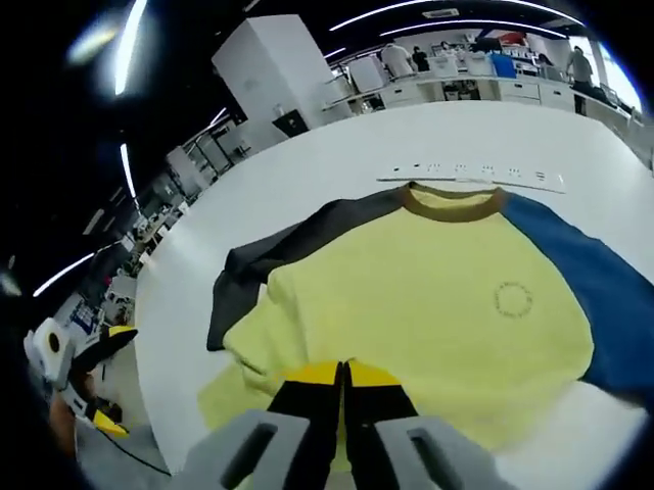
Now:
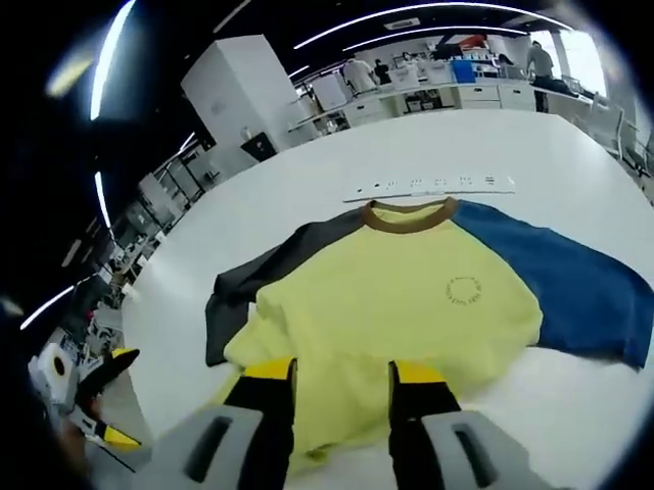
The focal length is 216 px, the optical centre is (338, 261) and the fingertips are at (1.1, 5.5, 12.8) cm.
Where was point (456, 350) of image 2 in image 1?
[498, 375]
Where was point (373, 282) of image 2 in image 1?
[408, 275]
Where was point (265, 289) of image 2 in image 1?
[279, 270]
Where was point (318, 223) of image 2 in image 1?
[348, 200]
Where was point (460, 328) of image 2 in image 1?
[505, 347]
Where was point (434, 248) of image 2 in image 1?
[481, 244]
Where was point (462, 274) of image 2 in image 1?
[511, 279]
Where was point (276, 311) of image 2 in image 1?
[288, 297]
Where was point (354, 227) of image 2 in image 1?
[389, 208]
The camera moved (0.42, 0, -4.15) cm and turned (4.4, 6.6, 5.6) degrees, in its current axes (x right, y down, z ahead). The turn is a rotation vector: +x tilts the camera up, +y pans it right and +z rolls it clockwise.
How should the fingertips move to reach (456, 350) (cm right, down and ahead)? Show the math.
In image 1: (498, 375)
Lens distortion: too large to triangulate
Depth: about 14.5 cm
Right of the camera: about 9.5 cm
Down from the camera: about 7.2 cm
From the fingertips = (right, down, depth) - fingertips = (9.5, 7.2, 14.5) - (1.1, 5.5, 12.8) = (8.4, 1.7, 1.7) cm
Would closing now pinch that exact spot? no
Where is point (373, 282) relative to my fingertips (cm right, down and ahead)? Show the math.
In image 1: (408, 275)
Lens distortion: too large to triangulate
Depth: about 23.1 cm
Right of the camera = (x - centre x) * depth / focal length = (373 - 338) * 23.1 / 216 = 3.7 cm
Down from the camera = (y - centre y) * depth / focal length = (282 - 261) * 23.1 / 216 = 2.2 cm
From the fingertips = (right, down, depth) - fingertips = (3.7, 2.2, 23.1) - (1.1, 5.5, 12.8) = (2.6, -3.3, 10.3) cm
Would closing now pinch that exact spot? no
